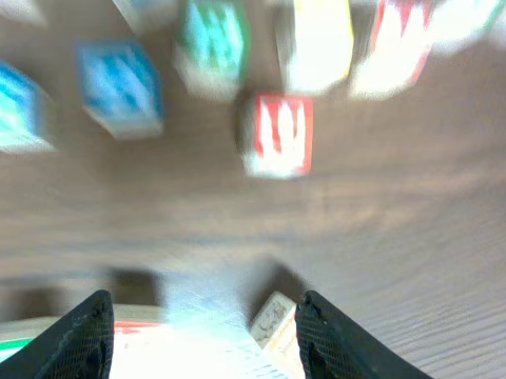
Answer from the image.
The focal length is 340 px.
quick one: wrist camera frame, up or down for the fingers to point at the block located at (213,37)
up
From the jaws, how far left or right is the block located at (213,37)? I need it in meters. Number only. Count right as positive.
0.006
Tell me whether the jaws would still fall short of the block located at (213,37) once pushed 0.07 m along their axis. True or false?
true
